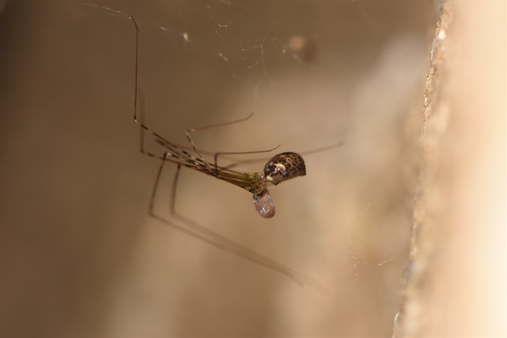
the cellar spider observed depth = 1.6 inches
the surface at 373,276 z distance from camera = 1.7 inches
depth at the surface at 296,48 = 1.8 inches
sensor-to-surface at 286,257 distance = 2.0 inches
the surface at 405,65 camera depth = 1.7 inches
